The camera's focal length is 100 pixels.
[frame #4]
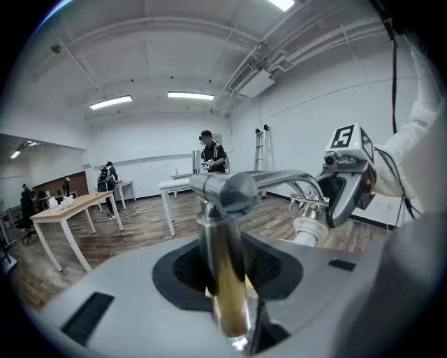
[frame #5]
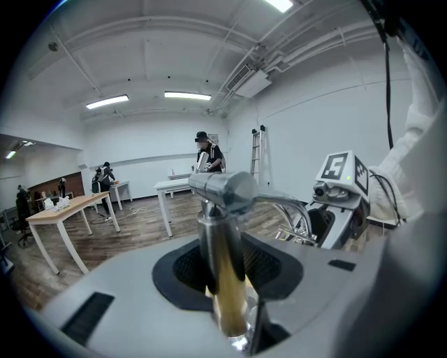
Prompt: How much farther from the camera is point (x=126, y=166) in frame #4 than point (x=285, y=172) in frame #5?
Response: 2.3 feet

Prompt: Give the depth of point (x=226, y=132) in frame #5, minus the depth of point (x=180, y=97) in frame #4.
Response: 5.2 feet

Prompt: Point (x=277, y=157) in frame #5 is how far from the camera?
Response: 8.1 feet

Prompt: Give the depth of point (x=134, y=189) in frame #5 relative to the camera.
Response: 10.4 feet

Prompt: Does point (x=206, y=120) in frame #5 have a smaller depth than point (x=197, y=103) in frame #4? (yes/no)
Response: no

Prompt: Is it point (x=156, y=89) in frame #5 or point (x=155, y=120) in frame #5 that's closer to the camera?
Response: point (x=156, y=89) in frame #5

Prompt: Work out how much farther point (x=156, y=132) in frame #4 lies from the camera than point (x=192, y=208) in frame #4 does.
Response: 2.9 feet

